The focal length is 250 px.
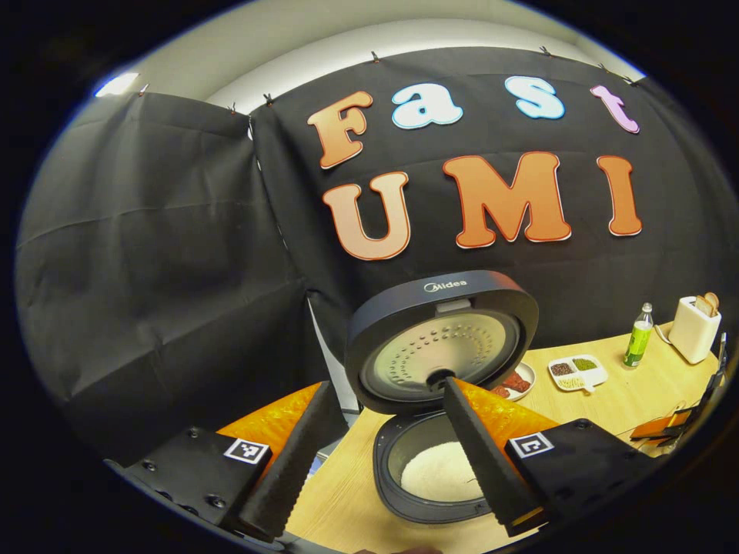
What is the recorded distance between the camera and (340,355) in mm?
1112

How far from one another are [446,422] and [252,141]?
1.39 meters

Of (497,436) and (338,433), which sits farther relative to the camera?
(338,433)

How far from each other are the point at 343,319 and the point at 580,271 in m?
0.95

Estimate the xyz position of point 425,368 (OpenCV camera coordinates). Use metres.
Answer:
(0.072, 0.136, 0.293)

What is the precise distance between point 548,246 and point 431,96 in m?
0.65

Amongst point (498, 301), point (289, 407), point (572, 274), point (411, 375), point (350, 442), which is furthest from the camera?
point (572, 274)

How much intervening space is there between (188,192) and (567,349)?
52.32 inches

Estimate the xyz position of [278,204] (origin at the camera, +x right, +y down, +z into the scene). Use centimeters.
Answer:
(-39.7, -35.7, 97.3)

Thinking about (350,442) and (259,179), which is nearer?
(350,442)

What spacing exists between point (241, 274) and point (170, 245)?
286mm

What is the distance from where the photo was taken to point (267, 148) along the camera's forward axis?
3.010 feet

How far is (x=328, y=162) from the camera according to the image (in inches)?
32.49

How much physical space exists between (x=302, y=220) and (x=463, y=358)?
884mm

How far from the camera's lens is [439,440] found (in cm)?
32.7

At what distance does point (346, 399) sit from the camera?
4.245ft

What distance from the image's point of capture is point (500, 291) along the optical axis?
19.0 centimetres

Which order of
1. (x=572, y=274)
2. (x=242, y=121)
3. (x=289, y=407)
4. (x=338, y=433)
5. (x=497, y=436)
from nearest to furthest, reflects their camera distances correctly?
(x=497, y=436)
(x=289, y=407)
(x=572, y=274)
(x=242, y=121)
(x=338, y=433)

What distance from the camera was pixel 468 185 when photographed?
61.4cm

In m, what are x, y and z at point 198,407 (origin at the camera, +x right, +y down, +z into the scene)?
(-0.471, 0.398, 0.454)

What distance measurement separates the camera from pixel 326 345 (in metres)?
1.14

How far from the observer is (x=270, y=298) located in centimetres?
85.7
